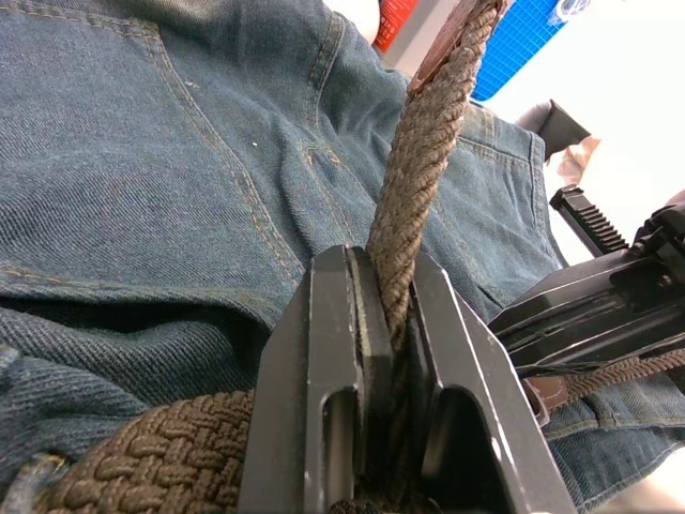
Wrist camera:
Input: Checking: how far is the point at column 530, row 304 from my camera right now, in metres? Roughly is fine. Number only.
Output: 0.13
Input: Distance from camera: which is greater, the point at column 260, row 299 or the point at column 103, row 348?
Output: point at column 260, row 299
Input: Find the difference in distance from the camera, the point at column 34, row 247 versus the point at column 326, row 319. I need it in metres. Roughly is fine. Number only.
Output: 0.04
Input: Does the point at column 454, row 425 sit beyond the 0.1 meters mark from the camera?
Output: no
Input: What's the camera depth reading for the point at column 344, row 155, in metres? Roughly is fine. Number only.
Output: 0.24
